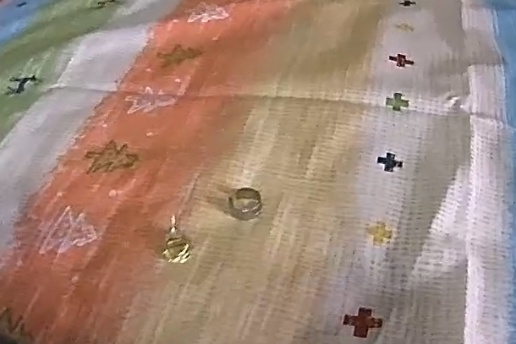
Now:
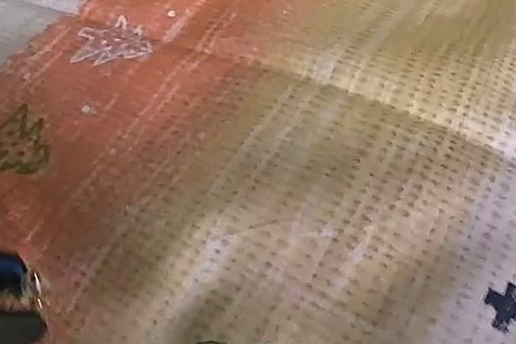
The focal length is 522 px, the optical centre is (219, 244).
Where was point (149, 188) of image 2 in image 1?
[203, 157]
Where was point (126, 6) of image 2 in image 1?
[147, 81]
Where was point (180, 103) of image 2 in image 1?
[203, 120]
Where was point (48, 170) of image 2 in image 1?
[142, 163]
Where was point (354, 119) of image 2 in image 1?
[293, 107]
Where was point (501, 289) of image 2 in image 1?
[384, 155]
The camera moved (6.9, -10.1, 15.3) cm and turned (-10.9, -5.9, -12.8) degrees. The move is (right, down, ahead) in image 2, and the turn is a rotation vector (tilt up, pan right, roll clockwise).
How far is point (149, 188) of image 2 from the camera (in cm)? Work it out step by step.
In image 1: (203, 157)
Lens distortion: small
With the camera's turn undone = (203, 157) rotated by (10.9, 5.9, 12.8) degrees = (289, 55)
Disparity in x = 289 - 149 = 140 px
Pixels from centre = 289 - 219 = 70 px
Depth = (focal length * move right - pixels from centre * move ahead) / disparity = (522 * 6.9 - 70 * 15.3) / 140 = (3601.8 - 1071) / 140 = 2530.8 / 140 = 18.1 cm
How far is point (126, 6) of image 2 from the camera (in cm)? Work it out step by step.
In image 1: (147, 81)
Lens distortion: too large to triangulate
Depth ≈ 23.6 cm
